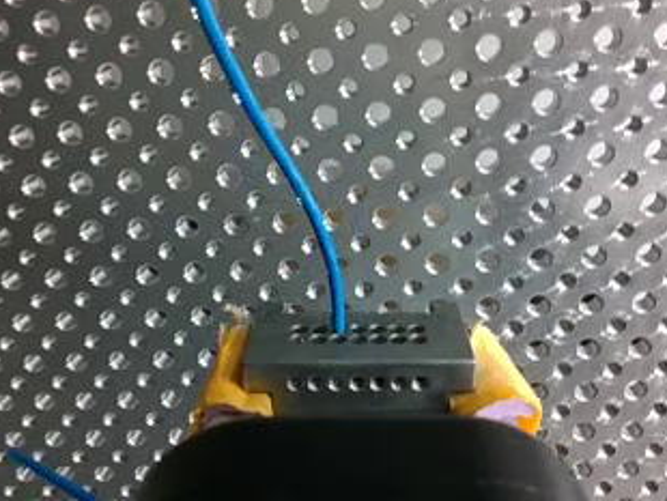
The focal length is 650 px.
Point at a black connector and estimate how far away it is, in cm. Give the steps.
Location: (358, 349)
Endpoints: (243, 360), (472, 357)
Span in pixels = sqrt((472 - 243)^2 + (360 - 357)^2) = 229 px
Real span ≈ 4.1 cm
Distance = focal length * real span / span in pixels = 650 * 4.1 / 229 = 11.6 cm
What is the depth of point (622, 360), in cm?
26.8
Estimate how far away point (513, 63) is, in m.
0.230
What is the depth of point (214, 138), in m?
0.248
